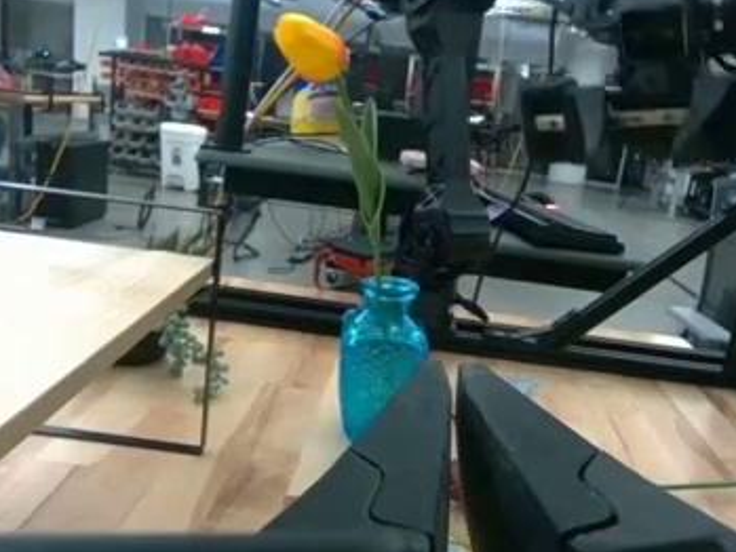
1. The spot at column 547, row 519 is how far from the camera, in millimetres?
62 mm.
2. When you look at this picture and think about how far things are from the camera, which would you say is nearer, the spot at column 568, row 411 or the spot at column 241, row 430?
It looks like the spot at column 241, row 430 is nearer.
3. What's the spatial distance between the spot at column 621, row 100 and the spot at column 568, row 411, in millimetres?
~300 mm
